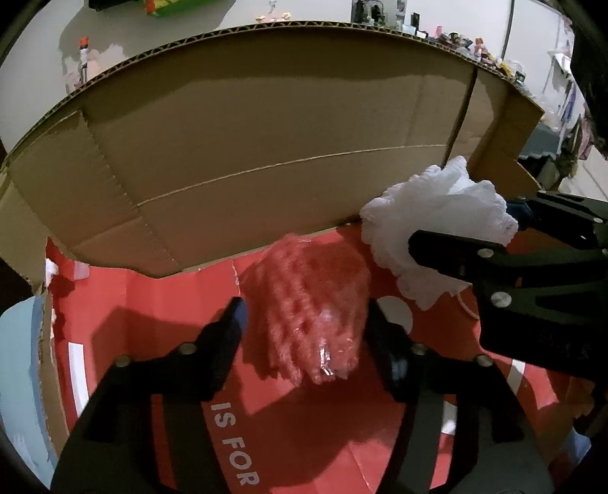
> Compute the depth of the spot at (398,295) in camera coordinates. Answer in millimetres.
The spot at (398,295) is at a depth of 146 millimeters.
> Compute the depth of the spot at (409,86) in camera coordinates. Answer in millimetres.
The distance from the camera to the spot at (409,86) comes out to 93 millimeters.
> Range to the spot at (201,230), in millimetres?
Along the camera's viewing axis, the spot at (201,230) is 130 millimeters out.
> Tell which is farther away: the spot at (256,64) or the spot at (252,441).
In this photo, of the spot at (256,64) and the spot at (252,441), the more distant one is the spot at (252,441).
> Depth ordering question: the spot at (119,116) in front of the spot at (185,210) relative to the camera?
yes
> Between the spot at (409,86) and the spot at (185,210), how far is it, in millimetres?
The actual distance between the spot at (185,210) and the spot at (409,86) is close to 137 millimeters.
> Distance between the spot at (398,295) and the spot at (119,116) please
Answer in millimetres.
Between the spot at (398,295) and the spot at (119,116), the distance is 183 millimeters.
